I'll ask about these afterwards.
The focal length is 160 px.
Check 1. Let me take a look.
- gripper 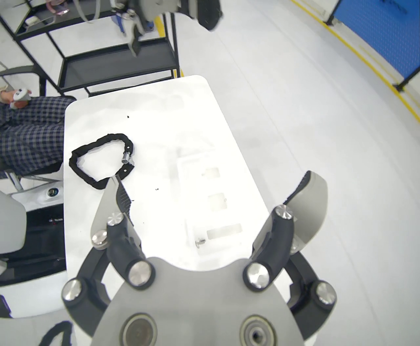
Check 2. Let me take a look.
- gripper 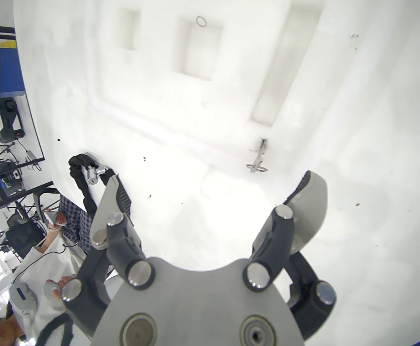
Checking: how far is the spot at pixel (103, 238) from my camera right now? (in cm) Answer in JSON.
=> {"value_cm": 7.9}
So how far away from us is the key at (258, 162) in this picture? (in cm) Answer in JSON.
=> {"value_cm": 16.2}
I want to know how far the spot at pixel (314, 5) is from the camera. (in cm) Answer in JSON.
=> {"value_cm": 10.2}
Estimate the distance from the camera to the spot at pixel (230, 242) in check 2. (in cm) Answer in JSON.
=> {"value_cm": 27.0}
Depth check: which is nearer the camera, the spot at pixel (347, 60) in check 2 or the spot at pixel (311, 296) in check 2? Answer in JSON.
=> {"value": "spot at pixel (311, 296) in check 2"}
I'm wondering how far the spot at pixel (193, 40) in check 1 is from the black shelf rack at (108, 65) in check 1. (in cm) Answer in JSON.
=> {"value_cm": 137.6}
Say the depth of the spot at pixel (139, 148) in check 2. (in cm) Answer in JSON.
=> {"value_cm": 28.1}
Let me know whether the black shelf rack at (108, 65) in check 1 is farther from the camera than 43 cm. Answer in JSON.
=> {"value": true}
